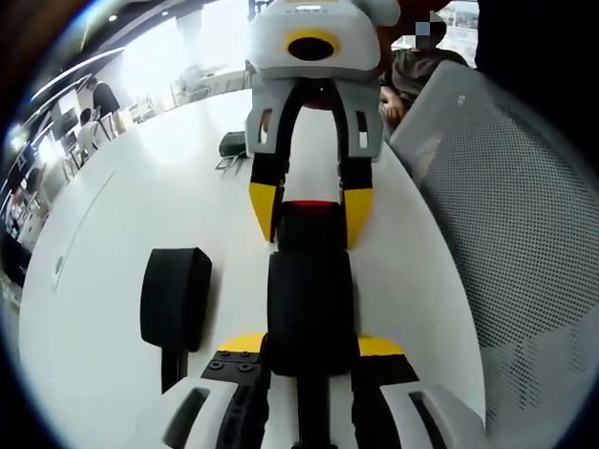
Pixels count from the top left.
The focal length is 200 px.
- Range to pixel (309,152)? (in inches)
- About 10.1in.
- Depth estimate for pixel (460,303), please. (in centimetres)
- About 12.1cm.
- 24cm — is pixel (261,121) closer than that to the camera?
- Yes.
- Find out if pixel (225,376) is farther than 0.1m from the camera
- No.
